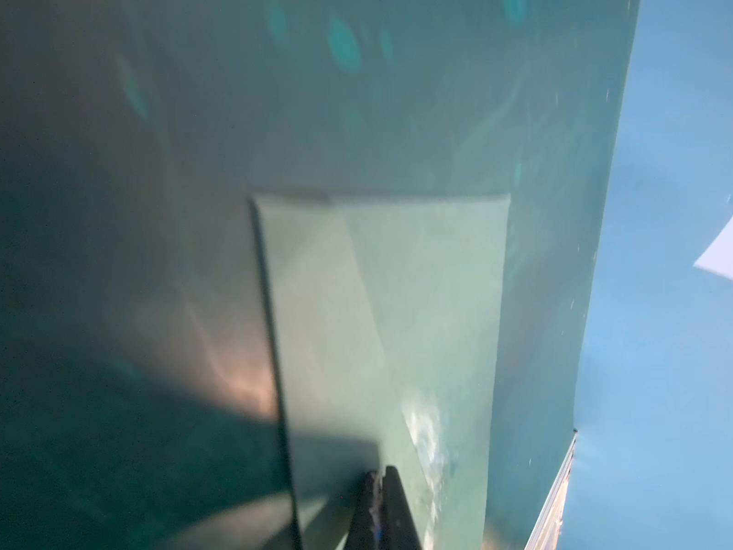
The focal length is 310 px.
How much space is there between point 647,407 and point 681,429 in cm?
3.6

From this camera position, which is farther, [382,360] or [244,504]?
[382,360]

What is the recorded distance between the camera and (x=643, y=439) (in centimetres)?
35.5

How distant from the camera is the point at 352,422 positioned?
0.275 feet

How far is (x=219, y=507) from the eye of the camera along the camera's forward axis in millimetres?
60

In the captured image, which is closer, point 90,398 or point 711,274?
point 90,398

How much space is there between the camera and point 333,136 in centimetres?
6.5

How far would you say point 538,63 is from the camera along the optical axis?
0.124m

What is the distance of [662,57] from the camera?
0.231 metres

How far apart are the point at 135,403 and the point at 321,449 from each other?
0.043m

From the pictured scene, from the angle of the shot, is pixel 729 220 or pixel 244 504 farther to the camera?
pixel 729 220

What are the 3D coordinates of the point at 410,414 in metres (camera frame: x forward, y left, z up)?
(0.105, -0.016, -0.046)

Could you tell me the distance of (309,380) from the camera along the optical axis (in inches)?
2.80

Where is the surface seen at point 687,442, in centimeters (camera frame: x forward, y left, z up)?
(32.5, -37.1, -18.0)

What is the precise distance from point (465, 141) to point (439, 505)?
0.142m

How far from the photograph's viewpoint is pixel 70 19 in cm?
3.9

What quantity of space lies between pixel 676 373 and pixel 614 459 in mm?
160
